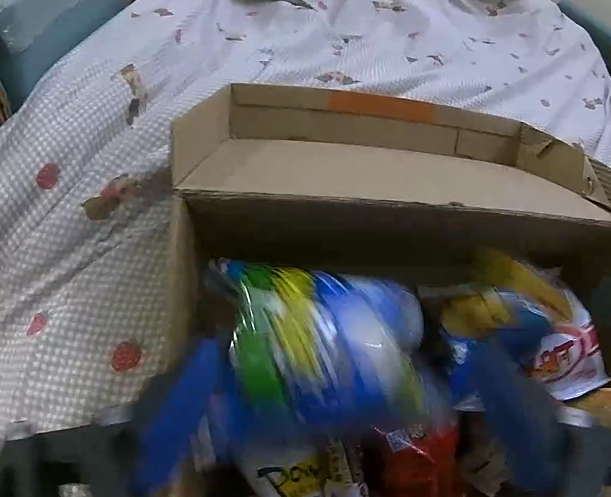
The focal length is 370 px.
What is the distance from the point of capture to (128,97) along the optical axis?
340 mm

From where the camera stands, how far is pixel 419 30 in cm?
65.0

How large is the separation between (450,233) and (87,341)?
9.90 inches

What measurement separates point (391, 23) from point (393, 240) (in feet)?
2.263

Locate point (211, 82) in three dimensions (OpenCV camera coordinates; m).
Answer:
(-0.111, -0.187, 0.387)

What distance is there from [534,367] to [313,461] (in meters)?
0.129

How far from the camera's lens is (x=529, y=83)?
0.556 metres

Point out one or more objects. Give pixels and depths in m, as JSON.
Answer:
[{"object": "blue bag", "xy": [335, 338], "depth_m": 0.129}, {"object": "cardboard box", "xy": [402, 193], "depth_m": 0.165}]

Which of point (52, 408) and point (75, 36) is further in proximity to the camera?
point (75, 36)

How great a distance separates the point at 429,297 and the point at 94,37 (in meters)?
0.487

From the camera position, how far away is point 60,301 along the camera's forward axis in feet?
0.803

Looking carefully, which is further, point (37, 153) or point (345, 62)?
point (345, 62)

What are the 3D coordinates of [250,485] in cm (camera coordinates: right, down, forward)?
(-2.9, 11.2, 14.9)

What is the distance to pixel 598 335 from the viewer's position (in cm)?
20.2

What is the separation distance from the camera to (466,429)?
19.5 centimetres

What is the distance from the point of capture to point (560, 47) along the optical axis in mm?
680

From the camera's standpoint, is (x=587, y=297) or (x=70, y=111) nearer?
(x=587, y=297)

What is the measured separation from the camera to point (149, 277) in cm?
26.8
